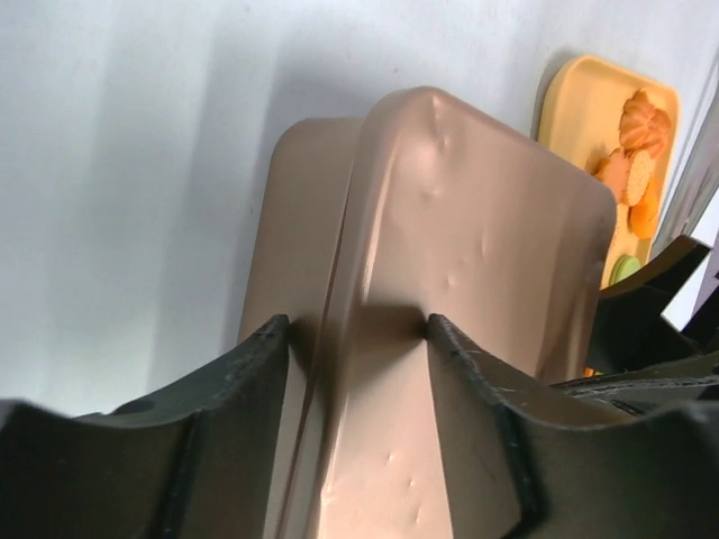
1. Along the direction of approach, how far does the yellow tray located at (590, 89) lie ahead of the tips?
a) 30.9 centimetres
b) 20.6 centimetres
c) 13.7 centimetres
b)
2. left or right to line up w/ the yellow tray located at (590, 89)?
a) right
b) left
a)
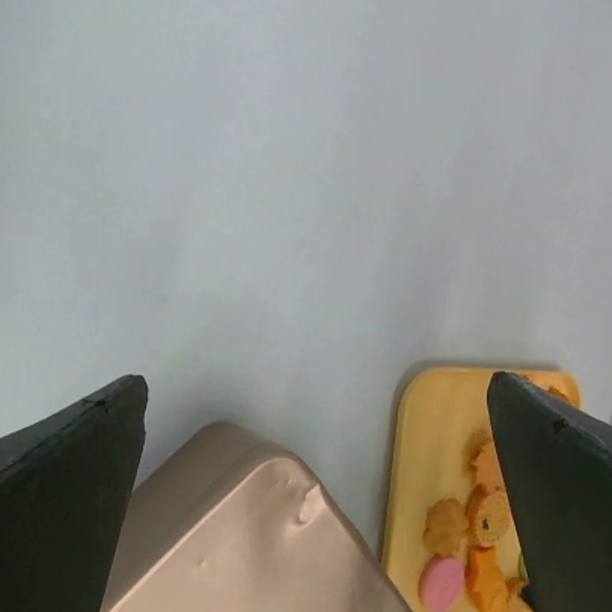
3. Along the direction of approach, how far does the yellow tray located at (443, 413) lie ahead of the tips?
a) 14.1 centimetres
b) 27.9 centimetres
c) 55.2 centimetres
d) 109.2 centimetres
a)
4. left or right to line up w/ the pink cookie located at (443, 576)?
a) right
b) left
a)
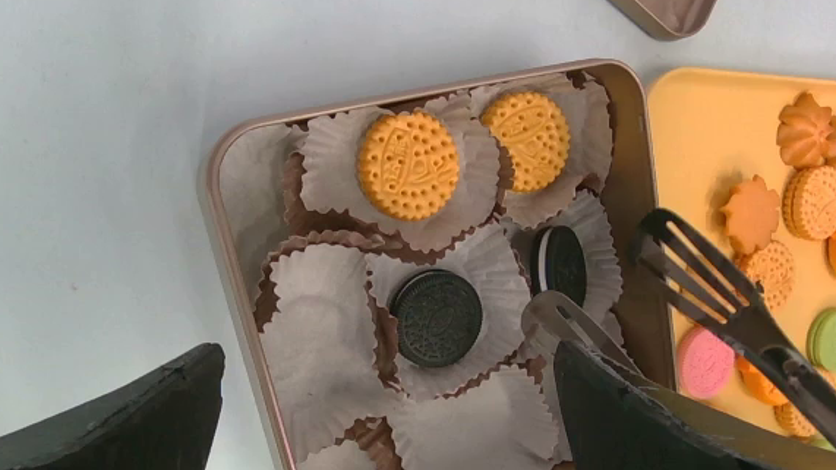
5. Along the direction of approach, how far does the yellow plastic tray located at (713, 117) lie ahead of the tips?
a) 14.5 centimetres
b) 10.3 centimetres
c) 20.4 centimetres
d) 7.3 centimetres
c)
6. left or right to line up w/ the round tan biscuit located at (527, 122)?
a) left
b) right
b)
